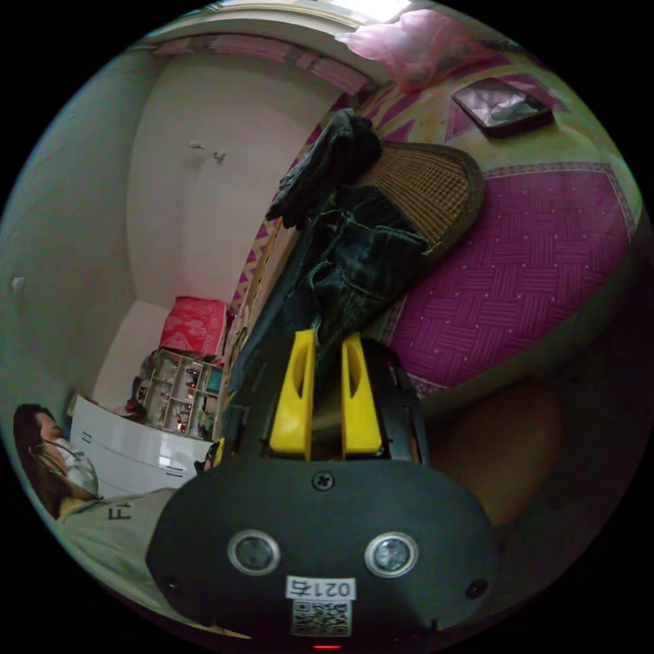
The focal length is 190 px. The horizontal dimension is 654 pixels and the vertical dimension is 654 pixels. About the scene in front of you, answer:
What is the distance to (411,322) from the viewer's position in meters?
0.171

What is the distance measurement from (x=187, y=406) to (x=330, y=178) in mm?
3446

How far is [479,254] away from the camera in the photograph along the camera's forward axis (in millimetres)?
123

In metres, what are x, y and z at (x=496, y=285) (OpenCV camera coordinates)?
(0.122, -0.034, 0.109)

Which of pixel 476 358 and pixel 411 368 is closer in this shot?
pixel 476 358

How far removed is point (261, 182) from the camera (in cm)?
152.0

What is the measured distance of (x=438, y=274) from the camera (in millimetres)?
157

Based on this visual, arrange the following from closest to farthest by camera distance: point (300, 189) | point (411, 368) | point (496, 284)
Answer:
point (496, 284), point (411, 368), point (300, 189)

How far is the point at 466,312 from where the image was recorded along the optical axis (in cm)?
12.7

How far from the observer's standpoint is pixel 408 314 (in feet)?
0.577

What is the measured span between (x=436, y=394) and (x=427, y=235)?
0.463 ft

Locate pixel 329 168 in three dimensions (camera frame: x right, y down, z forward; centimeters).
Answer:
(-0.1, -30.6, 29.0)

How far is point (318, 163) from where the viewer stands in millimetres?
289

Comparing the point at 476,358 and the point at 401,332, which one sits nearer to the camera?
the point at 476,358

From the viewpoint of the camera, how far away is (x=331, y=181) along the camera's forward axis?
0.319m

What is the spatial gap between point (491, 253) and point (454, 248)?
37mm

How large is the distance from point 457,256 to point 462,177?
0.278 ft

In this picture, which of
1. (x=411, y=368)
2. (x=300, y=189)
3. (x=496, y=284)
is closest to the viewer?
(x=496, y=284)

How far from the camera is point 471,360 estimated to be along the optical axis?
11.6cm

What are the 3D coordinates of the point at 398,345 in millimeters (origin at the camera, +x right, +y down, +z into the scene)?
(65, 13, 176)

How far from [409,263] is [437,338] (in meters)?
0.070
